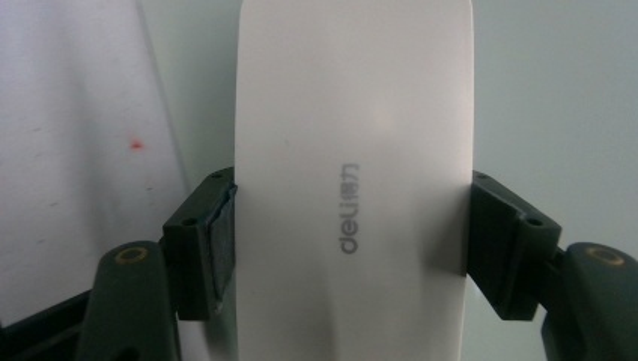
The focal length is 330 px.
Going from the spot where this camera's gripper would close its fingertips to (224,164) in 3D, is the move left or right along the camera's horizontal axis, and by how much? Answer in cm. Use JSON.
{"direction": "left", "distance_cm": 4.1}

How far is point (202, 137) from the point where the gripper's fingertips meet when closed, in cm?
5.4

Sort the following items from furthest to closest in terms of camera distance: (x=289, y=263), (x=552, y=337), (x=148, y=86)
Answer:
1. (x=148, y=86)
2. (x=289, y=263)
3. (x=552, y=337)

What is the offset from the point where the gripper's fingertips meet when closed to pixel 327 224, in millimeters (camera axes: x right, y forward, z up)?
(-7, -27, -3)

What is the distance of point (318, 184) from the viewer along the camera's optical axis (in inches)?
3.34

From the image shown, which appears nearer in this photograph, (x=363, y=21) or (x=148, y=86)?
(x=363, y=21)

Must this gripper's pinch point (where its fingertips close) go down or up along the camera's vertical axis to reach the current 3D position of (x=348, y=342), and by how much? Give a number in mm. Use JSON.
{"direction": "down", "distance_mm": 35}

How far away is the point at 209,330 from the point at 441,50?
0.347 feet

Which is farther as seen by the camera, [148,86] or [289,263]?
[148,86]

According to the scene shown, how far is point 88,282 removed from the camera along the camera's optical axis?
0.271ft

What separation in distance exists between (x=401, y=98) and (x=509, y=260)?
47 millimetres

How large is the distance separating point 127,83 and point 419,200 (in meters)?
0.095

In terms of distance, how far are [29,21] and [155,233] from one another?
0.210ft

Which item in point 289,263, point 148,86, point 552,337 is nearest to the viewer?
point 552,337

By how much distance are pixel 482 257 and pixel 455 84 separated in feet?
0.147

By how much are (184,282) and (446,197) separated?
6.6 cm

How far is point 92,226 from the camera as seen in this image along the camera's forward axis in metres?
0.086

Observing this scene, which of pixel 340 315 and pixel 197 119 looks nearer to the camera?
pixel 340 315

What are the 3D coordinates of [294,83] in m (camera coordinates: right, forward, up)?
(-0.006, 0.085, 0.025)

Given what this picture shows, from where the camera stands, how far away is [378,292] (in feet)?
0.282

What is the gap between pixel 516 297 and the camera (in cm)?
7.4

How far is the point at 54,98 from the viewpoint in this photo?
0.084 m

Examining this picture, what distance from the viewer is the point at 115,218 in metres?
0.092

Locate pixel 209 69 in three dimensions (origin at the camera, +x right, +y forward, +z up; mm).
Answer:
(-37, 111, 38)

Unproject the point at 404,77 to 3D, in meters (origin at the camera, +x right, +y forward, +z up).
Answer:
(0.022, 0.084, 0.027)

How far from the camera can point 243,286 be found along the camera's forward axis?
0.088m

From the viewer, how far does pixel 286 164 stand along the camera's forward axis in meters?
0.085
